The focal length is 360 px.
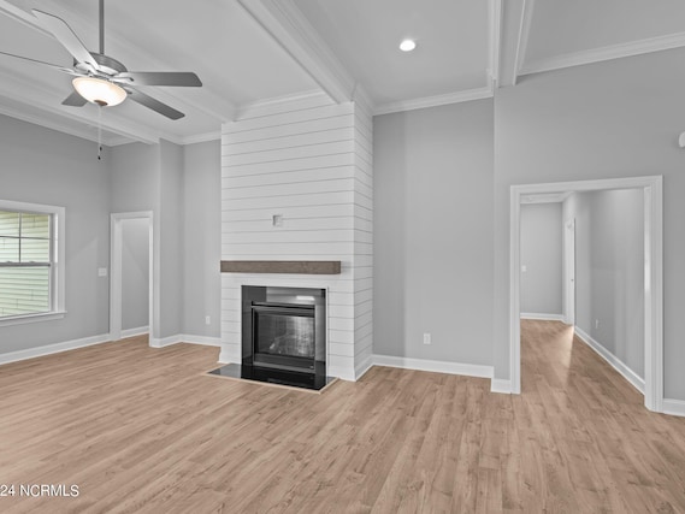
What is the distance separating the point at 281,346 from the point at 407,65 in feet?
11.0

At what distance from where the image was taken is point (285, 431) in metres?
2.79

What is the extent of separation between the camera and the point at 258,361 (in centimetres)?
440

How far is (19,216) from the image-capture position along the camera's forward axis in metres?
5.01

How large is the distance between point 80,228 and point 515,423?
248 inches

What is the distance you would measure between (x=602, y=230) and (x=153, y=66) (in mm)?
5677

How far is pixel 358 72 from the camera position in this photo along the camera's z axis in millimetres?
3659

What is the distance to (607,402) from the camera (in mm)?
3158

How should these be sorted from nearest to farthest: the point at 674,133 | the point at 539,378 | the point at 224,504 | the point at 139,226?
the point at 224,504, the point at 674,133, the point at 539,378, the point at 139,226

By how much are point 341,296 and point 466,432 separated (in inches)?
72.4

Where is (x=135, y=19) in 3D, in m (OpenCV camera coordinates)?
(-1.61, -1.85, 2.86)

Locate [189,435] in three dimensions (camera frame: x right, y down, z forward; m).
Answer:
(-1.15, 1.35, 2.76)

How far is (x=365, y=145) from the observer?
4219mm

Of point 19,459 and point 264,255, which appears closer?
point 19,459

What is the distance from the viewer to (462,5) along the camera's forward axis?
2.65 m

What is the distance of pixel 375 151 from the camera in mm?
4460

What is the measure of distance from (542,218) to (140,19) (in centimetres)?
770

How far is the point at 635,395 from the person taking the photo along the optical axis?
130 inches

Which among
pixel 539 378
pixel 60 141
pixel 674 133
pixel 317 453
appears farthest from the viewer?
pixel 60 141

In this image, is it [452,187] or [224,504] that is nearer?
[224,504]

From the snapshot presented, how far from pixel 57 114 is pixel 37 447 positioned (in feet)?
13.8

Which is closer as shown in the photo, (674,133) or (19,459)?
(19,459)

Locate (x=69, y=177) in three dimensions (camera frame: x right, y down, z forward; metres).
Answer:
(-4.03, -1.17, 5.47)
